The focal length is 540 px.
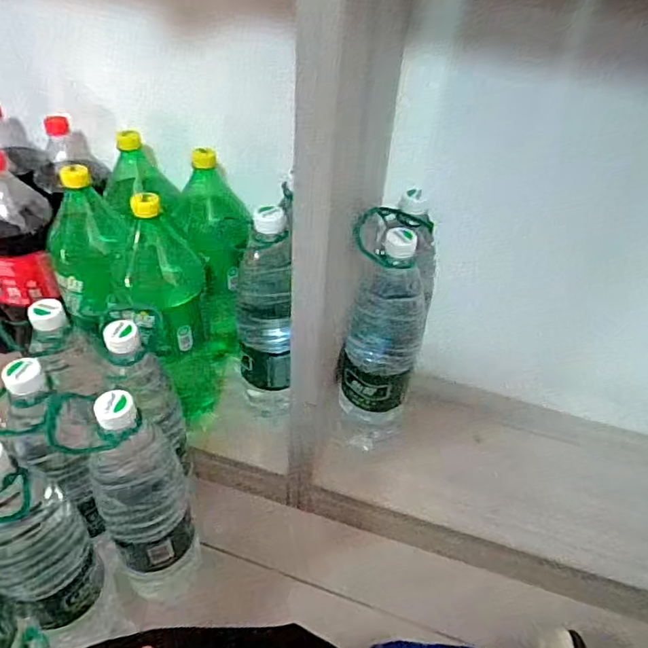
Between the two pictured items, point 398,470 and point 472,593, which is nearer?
point 472,593

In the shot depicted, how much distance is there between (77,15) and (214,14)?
191mm

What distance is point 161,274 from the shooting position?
59.0 cm

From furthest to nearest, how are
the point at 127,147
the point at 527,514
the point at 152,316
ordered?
the point at 527,514 > the point at 127,147 > the point at 152,316

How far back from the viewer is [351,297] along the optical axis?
1.904 feet

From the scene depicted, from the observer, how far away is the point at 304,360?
0.540 meters

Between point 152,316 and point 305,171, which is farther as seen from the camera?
point 152,316

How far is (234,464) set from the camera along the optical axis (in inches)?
28.73

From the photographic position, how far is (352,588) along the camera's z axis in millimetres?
691

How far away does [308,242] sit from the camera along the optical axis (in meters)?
0.444

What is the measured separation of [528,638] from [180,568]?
411 mm

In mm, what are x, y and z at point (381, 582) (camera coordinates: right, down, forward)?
(73, 330, 688)

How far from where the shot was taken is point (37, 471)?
1.677 ft

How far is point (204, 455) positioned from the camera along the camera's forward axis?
73.3 cm

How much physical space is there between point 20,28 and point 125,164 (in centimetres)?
21.1

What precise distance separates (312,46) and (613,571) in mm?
695

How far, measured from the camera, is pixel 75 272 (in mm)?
631

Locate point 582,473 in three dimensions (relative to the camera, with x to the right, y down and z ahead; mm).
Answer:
(395, 229, 824)

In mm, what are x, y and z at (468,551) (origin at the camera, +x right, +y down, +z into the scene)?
(182, 287, 680)

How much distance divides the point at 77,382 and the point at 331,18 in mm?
448

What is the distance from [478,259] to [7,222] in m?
0.689

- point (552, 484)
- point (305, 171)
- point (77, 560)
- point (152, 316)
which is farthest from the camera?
point (552, 484)

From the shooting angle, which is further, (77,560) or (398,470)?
(398,470)
